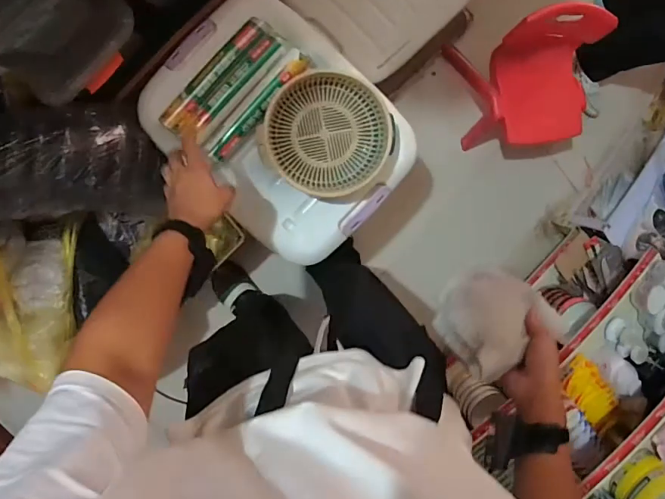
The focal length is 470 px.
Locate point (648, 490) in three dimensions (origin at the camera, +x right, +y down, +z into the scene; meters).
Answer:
(0.592, 0.452, 0.624)

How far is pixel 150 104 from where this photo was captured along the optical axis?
77.4 cm

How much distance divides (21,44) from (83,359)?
1.664ft

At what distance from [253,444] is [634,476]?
2.475ft

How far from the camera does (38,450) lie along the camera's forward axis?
0.785ft

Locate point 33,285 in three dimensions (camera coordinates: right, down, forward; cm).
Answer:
(-60.9, 8.5, 81.1)

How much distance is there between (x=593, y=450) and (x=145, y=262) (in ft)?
3.529

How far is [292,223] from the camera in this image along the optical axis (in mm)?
845

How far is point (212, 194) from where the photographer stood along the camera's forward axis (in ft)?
2.003

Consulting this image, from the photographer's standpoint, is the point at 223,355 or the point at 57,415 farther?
the point at 223,355

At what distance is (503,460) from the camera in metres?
0.474

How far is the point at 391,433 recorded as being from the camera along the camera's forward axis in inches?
14.97

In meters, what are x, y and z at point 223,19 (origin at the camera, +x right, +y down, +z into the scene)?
(-0.194, -0.421, 0.761)

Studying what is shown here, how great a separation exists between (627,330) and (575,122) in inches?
21.58

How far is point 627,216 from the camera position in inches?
47.81

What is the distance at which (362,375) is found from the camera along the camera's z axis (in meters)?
0.525

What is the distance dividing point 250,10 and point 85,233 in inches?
32.87

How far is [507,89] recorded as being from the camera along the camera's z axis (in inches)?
41.90

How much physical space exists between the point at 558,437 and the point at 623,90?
1.463 meters
